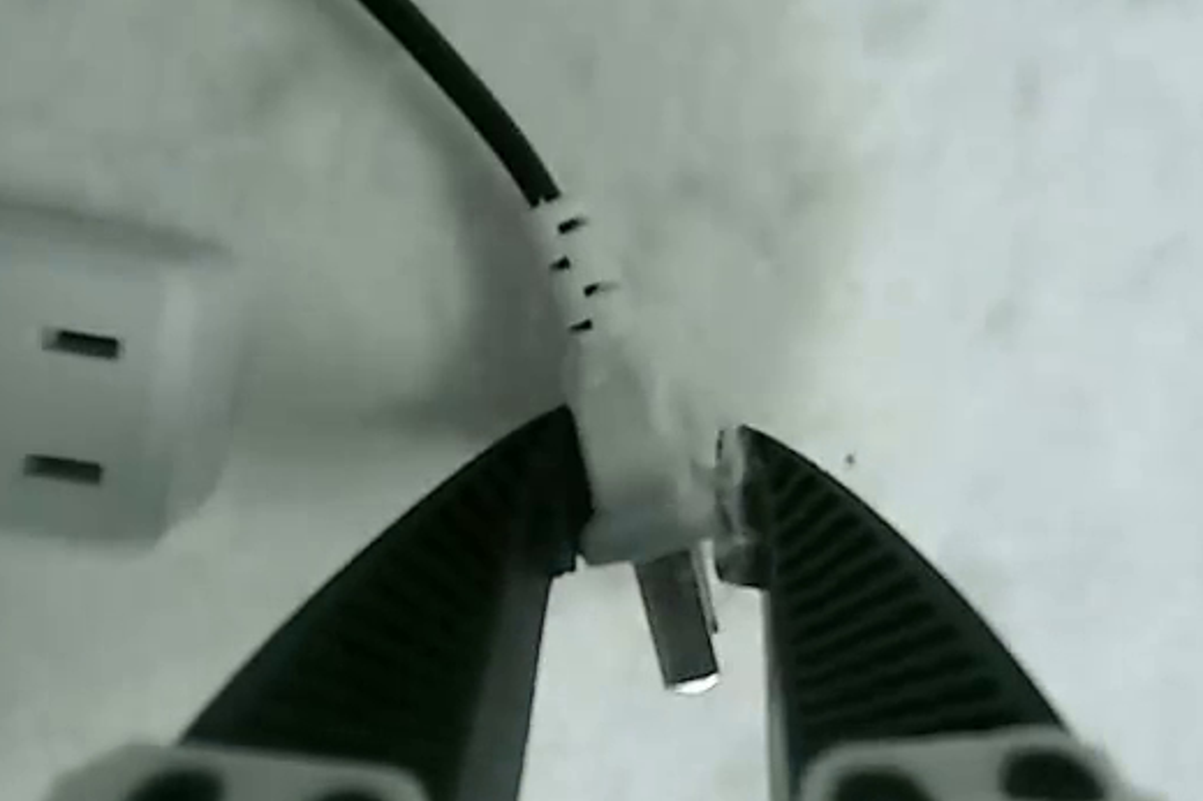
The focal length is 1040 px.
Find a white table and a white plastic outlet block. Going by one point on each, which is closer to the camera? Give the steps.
White table: pixel (1049, 112), depth: about 13.0 cm
White plastic outlet block: pixel (75, 369), depth: about 10.7 cm
Compare the depths: 10.7 < 13.0
Closer: white plastic outlet block
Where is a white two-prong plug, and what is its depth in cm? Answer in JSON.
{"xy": [607, 401], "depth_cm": 11.4}
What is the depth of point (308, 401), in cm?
11.9
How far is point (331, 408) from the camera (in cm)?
12.0
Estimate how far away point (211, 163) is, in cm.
11.4
